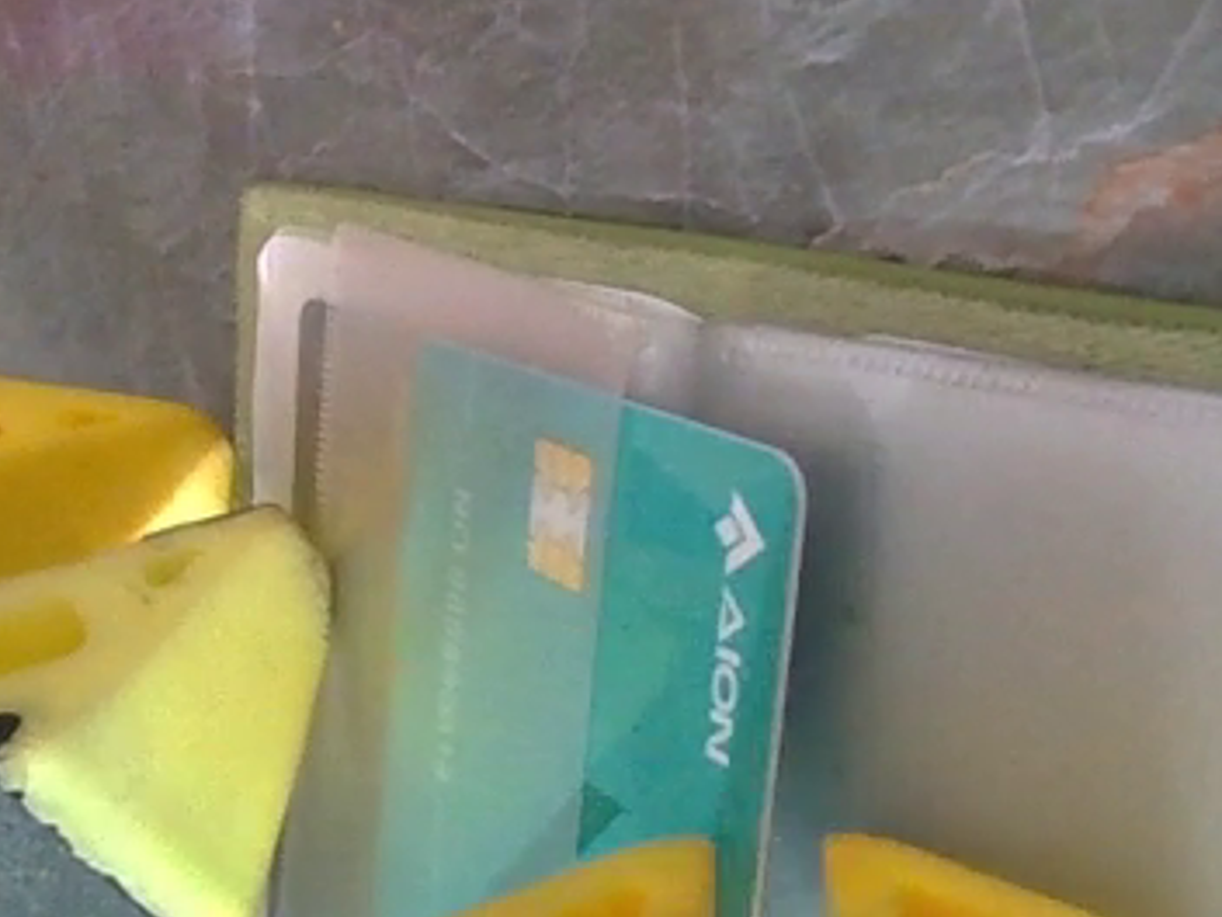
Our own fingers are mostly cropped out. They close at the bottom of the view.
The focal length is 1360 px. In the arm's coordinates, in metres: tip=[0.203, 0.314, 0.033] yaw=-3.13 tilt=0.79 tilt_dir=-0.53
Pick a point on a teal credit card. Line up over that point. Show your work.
Teal credit card: at (598, 560)
Going straight down, the gripper lands at: (786, 897)
Error right in the picture ≈ -0.021 m
Error up in the picture ≈ 0.020 m
Picture right, in the arm's axes = (cos(yaw), sin(yaw)) = (cos(-3.13), sin(-3.13)) = (-1.000, -0.012)
Picture up, in the arm's axes = (-sin(yaw), cos(yaw)) = (0.012, -1.000)
Move = error right · picture right + error up · picture up = -0.021 · (-1.000, -0.012) + 0.020 · (0.012, -1.000) = (0.021, -0.020) m
Target = tip + move = (0.203, 0.314) + (0.021, -0.020) = (0.224, 0.294) m
Distance to move = √(0.021² + (-0.020)²) = 0.029 m
Lined up to begin with (within 0.02 m)? 0.029 ≥ 0.02, so no
